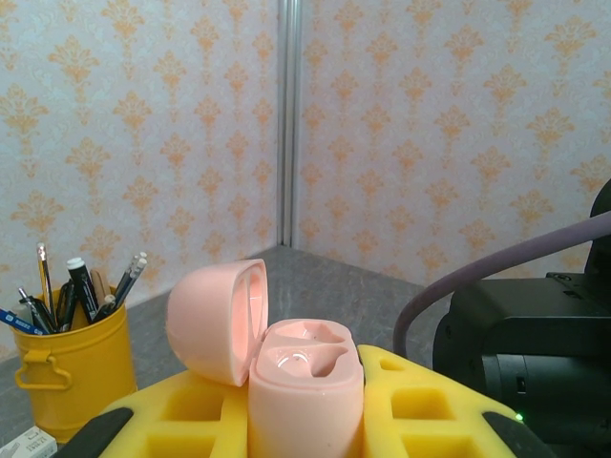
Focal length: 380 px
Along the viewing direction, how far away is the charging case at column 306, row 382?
0.059 m
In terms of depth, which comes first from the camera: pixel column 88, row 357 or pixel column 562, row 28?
Pixel column 88, row 357
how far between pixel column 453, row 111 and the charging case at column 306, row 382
0.664 m
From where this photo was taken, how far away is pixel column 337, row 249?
0.834 m
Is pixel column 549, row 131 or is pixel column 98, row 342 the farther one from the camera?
Pixel column 549, row 131
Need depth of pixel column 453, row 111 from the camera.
0.629 m
